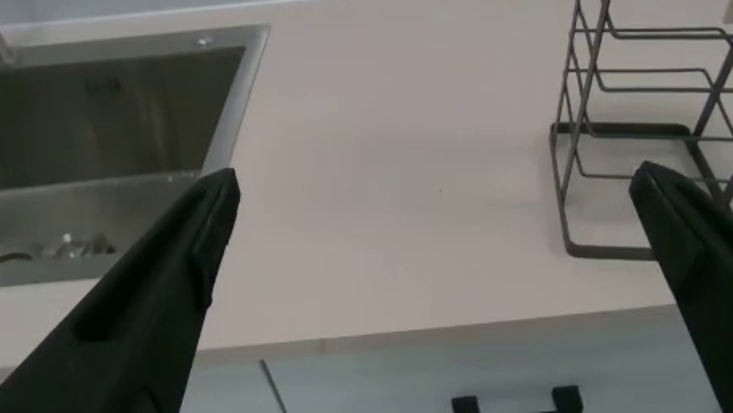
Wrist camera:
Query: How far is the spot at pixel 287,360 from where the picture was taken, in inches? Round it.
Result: Looks like 14 in.
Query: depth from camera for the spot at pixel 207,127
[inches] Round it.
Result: Approximately 28 in.
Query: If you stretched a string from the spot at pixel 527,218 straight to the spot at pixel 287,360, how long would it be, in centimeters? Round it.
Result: That's roughly 20 cm.
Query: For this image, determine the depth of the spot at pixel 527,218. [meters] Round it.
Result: The spot at pixel 527,218 sits about 0.39 m away.
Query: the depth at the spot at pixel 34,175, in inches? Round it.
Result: About 29 in from the camera.
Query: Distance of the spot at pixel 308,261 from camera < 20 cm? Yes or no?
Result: no
